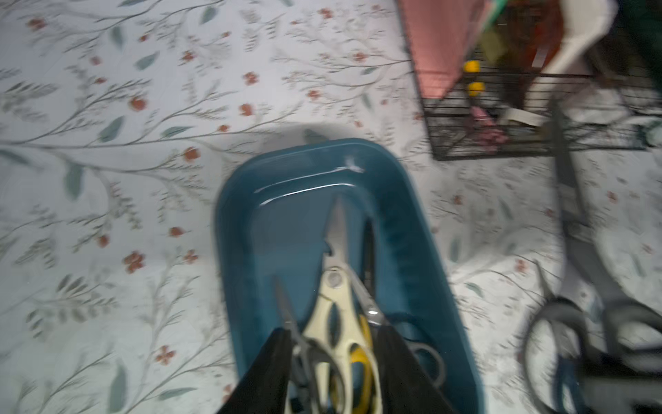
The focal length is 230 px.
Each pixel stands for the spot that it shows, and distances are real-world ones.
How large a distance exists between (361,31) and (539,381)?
1.474ft

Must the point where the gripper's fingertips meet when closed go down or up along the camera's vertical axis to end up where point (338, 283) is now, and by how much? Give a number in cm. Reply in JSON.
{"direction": "down", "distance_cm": 2.0}

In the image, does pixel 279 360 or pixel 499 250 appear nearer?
pixel 279 360

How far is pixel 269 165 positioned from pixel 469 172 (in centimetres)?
25.4

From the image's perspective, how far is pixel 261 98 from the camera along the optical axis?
0.878 ft

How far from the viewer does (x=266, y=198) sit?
0.237m

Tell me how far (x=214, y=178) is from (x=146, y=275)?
0.099 meters

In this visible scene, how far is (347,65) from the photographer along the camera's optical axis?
30.4cm

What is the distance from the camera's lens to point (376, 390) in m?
0.199

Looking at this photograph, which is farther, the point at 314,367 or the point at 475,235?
the point at 475,235

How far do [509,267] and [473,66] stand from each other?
0.244 m

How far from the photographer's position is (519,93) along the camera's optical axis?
299mm

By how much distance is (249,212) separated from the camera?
0.229 metres

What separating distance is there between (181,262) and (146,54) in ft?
0.715

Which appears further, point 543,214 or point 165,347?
point 543,214

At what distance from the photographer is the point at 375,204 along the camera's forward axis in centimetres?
25.1

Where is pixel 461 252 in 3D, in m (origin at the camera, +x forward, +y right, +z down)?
(0.269, 0.152, 0.050)

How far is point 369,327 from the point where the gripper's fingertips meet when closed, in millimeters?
131

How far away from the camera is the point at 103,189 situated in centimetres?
21.3

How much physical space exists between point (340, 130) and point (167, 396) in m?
0.283

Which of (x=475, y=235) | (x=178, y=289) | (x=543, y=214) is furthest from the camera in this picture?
(x=543, y=214)

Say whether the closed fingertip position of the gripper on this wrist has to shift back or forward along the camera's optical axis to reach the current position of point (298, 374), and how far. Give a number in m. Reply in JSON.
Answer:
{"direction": "forward", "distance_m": 0.096}

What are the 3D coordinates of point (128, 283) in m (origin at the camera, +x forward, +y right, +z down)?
(0.199, -0.174, 0.062)

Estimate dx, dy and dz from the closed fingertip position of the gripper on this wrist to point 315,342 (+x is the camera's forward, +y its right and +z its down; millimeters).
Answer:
(105, -13, 60)

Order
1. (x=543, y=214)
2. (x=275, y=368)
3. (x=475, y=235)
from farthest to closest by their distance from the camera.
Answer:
1. (x=543, y=214)
2. (x=475, y=235)
3. (x=275, y=368)

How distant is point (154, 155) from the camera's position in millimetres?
229

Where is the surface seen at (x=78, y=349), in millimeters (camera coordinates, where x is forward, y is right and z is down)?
(182, -199, 106)
